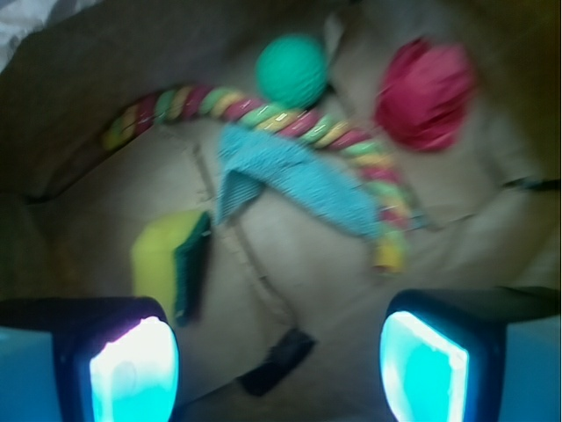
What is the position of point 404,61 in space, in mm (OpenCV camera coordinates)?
(73, -82, 149)

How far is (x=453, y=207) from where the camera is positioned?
0.168 m

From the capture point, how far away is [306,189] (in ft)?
0.508

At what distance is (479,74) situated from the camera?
0.160 metres

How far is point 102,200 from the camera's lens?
180 mm

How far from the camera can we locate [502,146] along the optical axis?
16.4 cm

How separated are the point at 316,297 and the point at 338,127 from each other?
0.332 ft

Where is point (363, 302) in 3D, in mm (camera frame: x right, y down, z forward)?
(57, 52, 170)

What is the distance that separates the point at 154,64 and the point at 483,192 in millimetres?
208

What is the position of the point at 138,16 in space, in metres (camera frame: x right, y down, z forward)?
(-0.064, -0.098, 0.136)

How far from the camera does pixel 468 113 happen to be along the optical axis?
168mm

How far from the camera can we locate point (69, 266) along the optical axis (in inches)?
6.78

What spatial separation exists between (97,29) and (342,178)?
14.2 centimetres

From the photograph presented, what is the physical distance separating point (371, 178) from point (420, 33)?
10.2cm

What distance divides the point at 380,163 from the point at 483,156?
65mm

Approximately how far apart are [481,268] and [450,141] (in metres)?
0.076

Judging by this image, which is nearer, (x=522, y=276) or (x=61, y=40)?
(x=61, y=40)

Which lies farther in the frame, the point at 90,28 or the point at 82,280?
the point at 82,280

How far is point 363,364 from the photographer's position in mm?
166

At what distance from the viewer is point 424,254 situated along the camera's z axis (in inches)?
6.64
